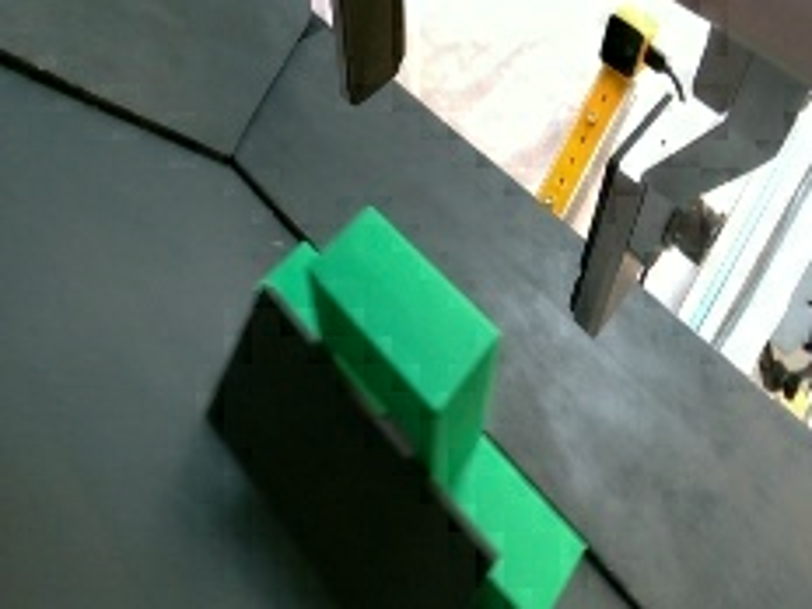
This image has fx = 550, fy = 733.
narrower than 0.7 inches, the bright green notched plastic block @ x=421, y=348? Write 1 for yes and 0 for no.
0

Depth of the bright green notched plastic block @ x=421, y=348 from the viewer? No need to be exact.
I'd say 7 inches.

